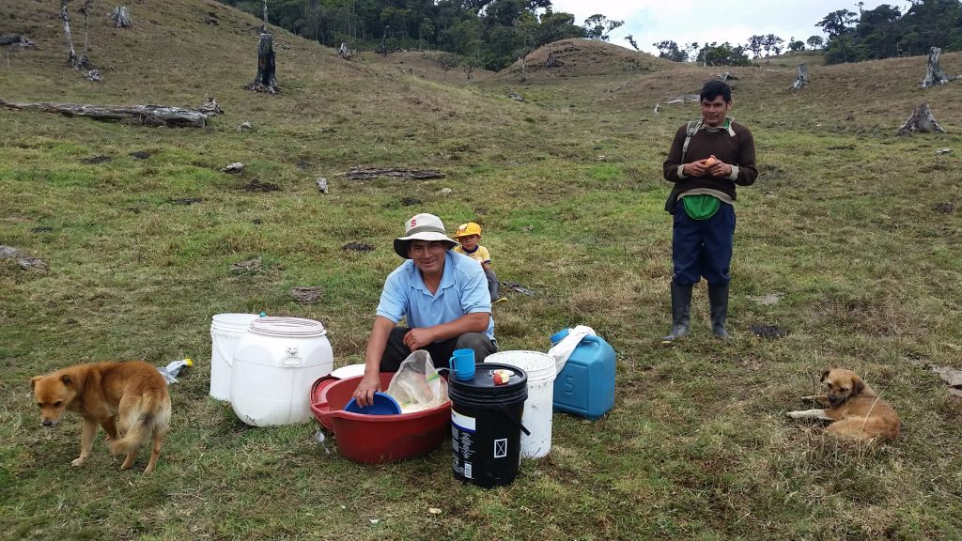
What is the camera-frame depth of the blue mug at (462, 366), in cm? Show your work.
Edges: (463, 348), (463, 380)
Physical size across the view ≈ 15.7 cm
Size in pixels = 380 - 348 = 32 px
Focal length ≈ 610 px
Depth = focal length * physical size / size in pixels = 610 * 15.7 / 32 = 299.3 cm
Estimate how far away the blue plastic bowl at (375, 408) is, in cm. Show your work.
Edges: (344, 407), (400, 407)
Physical size across the view ≈ 31.6 cm
Size in pixels = 400 - 344 = 56 px
Depth = focal length * physical size / size in pixels = 610 * 31.6 / 56 = 344.2 cm
